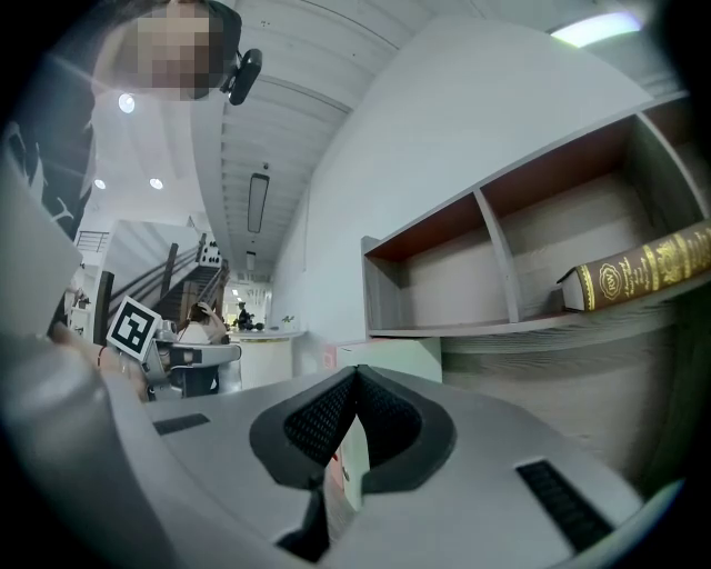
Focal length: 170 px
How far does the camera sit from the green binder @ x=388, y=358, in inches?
About 10.2 in.
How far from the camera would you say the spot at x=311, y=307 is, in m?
1.200 m or so.
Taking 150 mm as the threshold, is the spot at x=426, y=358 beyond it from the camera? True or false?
true
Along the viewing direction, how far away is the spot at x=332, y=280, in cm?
Looks like 94.0 cm.
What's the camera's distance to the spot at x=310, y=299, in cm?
It's about 124.5 cm away.
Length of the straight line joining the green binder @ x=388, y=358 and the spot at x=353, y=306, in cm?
The distance is about 47.6 cm.
